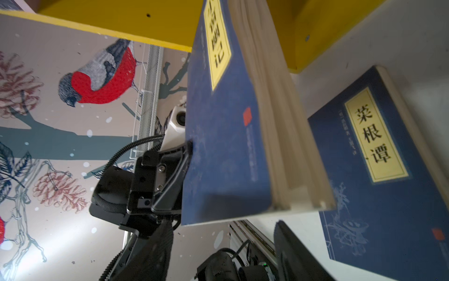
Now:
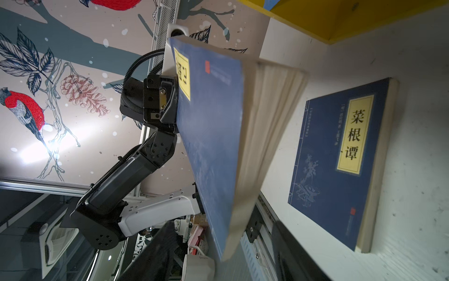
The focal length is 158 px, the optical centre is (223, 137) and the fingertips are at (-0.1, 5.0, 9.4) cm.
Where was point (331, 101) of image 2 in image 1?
[323, 114]
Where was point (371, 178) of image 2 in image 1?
[431, 173]
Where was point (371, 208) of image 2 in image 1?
out of view
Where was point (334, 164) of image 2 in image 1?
[367, 177]
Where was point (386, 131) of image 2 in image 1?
[407, 113]
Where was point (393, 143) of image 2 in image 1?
[423, 123]
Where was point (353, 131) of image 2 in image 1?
[367, 130]
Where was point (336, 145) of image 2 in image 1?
[355, 154]
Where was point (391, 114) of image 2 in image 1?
[399, 96]
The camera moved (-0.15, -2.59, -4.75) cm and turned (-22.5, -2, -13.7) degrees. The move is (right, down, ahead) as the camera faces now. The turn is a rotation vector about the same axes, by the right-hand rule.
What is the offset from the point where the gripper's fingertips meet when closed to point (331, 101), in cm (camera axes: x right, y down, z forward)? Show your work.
In image 1: (323, 114)
Lens distortion: small
Corrected for the turn = (323, 114) rotated by (22.5, 2, 13.7) degrees = (354, 73)
Shift in y = 73 - 101 = -28 px
Pixels from centre = 73 - 137 = -64 px
Depth = (focal length * move down - pixels from centre * move ahead) / shift = (158 * (-2.59) - (-64) * (-4.75)) / (-28) = (-409.22 - 304) / (-28) = -713.22 / (-28) = 25.5 cm
Right of the camera: about 17.3 cm
Down from the camera: about -5.5 cm
From the fingertips = (right, down, depth) - fingertips = (17.3, -5.5, 25.5) - (-0.1, 5.0, 9.4) = (17.4, -10.5, 16.1) cm
Between the fingers? no
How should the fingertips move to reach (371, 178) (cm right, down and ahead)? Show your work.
In image 1: (431, 173)
Lens distortion: small
Corrected for the turn = (431, 173) rotated by (22.5, 2, 13.7) degrees = (424, 159)
Shift in x = 424 - 371 = 53 px
Pixels from centre = 424 - 223 = 201 px
Depth = (focal length * move right - pixels from centre * move ahead) / shift = (158 * (-0.15) - 201 * (-4.75)) / 53 = (-23.7 - (-954.75)) / 53 = 931.05 / 53 = 17.6 cm
Right of the camera: about 16.5 cm
Down from the camera: about 4.3 cm
From the fingertips = (right, down, depth) - fingertips = (16.5, 4.3, 17.6) - (-0.1, 5.0, 9.4) = (16.6, -0.7, 8.2) cm
Between the fingers? no
